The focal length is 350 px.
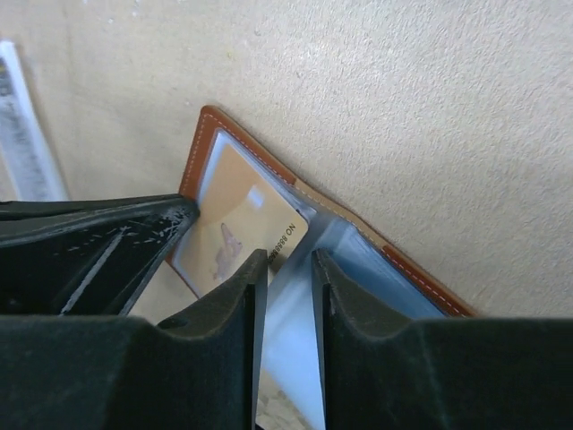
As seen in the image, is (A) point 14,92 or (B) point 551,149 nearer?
(B) point 551,149

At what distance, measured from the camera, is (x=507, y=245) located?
11.6 cm

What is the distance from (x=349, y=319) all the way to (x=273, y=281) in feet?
0.285

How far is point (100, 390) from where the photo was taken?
0.030m

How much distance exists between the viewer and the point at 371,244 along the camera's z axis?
0.138 m

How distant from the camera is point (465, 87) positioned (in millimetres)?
109

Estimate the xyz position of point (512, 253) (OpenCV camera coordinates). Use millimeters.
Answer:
(73, 11, 116)

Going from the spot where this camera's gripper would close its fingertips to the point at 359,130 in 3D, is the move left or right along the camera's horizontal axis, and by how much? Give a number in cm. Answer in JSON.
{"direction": "right", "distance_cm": 2.6}

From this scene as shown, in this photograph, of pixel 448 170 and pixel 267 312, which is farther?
pixel 267 312

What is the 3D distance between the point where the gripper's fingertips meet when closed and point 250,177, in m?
0.038

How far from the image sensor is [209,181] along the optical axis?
170mm

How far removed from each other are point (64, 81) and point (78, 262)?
0.446 feet

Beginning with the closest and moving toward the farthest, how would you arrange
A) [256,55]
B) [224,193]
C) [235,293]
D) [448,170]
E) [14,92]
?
[235,293]
[448,170]
[256,55]
[224,193]
[14,92]

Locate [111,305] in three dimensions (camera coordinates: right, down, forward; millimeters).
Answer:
(-85, 40, 163)

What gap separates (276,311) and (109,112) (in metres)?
0.150

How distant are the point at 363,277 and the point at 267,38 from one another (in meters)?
0.102

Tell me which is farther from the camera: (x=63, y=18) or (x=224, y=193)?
(x=63, y=18)

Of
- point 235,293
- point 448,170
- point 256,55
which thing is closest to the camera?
point 235,293

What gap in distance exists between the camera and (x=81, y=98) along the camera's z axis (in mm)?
215

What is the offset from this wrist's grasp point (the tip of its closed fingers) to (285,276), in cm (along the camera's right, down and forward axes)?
(-0.2, 0.9, 0.7)

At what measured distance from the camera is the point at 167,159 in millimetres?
190

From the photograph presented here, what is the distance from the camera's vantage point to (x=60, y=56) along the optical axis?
213mm

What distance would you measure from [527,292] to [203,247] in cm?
14.3

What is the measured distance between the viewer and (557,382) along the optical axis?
0.030 metres

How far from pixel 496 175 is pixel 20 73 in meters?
0.292

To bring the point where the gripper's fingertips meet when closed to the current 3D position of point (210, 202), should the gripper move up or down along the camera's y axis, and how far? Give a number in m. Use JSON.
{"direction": "up", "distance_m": 0.024}

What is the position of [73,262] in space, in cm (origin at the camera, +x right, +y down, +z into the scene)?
(-9.4, 1.8, 14.9)
